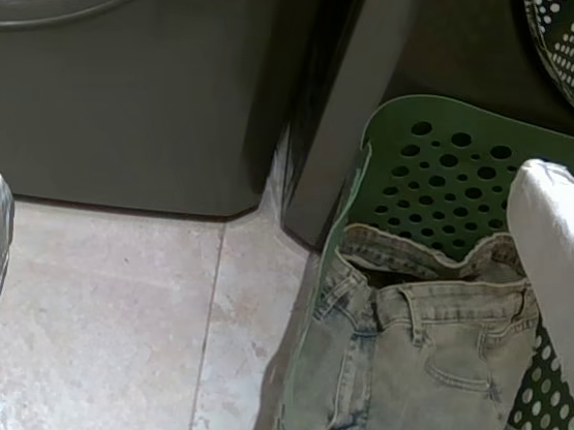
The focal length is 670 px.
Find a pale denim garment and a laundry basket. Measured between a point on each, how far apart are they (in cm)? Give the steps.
Pale denim garment: at (441, 314), depth ≈ 66.4 cm
Laundry basket: at (446, 151), depth ≈ 67.0 cm
Gap in the image plane ≈ 16.3 cm
Depth gap = 67.0 - 66.4 = 0.6 cm
Straight-line distance = √(gap in the image plane² + depth gap²) = √(16.3² + 0.6²) = 16.3 cm
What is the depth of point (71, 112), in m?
0.745
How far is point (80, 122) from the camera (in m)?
0.756
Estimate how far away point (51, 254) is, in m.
0.855
